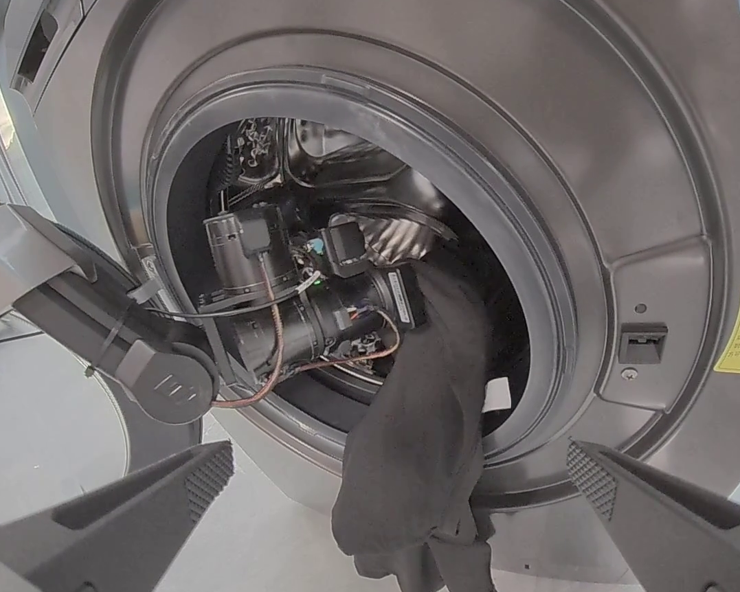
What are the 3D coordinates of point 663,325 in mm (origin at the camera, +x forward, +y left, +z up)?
(130, -130, -16)

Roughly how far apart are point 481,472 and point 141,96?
347 millimetres

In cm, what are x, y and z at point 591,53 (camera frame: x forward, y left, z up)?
(8.4, -6.9, 7.5)

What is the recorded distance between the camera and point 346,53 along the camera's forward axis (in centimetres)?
12.3

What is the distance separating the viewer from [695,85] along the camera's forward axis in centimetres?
7.2

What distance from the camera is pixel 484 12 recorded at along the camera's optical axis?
91 millimetres

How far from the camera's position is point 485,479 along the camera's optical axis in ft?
0.90

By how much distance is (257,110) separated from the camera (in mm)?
153

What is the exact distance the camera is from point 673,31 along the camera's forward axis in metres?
0.07

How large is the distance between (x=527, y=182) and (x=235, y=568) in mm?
735

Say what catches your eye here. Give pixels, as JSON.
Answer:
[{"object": "hanging garment", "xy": [418, 465]}]

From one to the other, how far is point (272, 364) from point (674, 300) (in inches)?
9.36

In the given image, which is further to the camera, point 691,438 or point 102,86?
point 102,86

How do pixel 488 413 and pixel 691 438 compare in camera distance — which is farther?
pixel 488 413

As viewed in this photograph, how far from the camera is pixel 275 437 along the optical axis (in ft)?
1.36

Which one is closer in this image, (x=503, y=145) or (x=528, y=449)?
(x=503, y=145)

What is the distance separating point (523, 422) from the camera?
207 mm

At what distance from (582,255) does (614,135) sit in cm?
5.2
